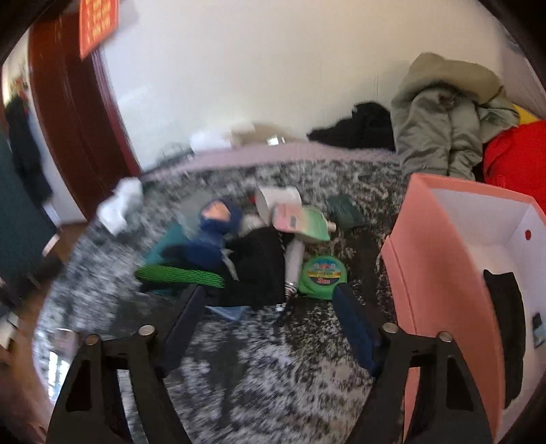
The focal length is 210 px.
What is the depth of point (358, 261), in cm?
26.8
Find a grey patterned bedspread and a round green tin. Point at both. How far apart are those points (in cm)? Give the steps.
Grey patterned bedspread: pixel (259, 369), depth ≈ 18.5 cm
Round green tin: pixel (323, 272), depth ≈ 24.6 cm
Difference in the image plane ≈ 12.1 cm
Depth difference = 24.6 - 18.5 = 6.1 cm
Distance = sqrt(difference in the image plane^2 + depth difference^2) = sqrt(12.1^2 + 6.1^2) = 13.6 cm
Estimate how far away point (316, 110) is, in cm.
58.8
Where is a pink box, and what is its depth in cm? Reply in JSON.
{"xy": [440, 273], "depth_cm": 13.3}
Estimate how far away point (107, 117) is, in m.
0.65
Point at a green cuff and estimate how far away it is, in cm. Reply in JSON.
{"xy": [182, 276], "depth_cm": 20.9}
